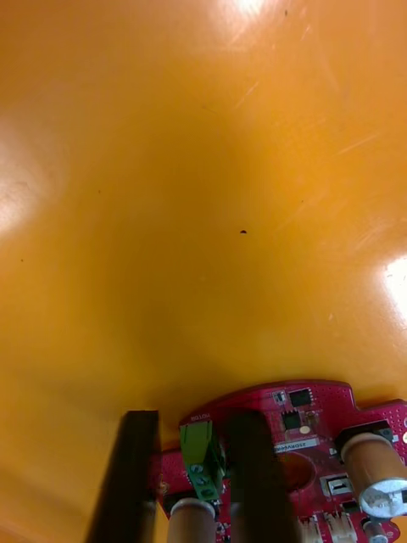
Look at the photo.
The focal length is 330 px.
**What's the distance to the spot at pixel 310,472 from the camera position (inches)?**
4.4 in.

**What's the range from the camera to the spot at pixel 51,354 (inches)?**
3.7 in.

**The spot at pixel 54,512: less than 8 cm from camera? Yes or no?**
No.

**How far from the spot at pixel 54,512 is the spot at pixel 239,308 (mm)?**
126 mm.

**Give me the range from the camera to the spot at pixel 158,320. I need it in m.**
0.089 m.

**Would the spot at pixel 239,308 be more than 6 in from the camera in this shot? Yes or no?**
No.

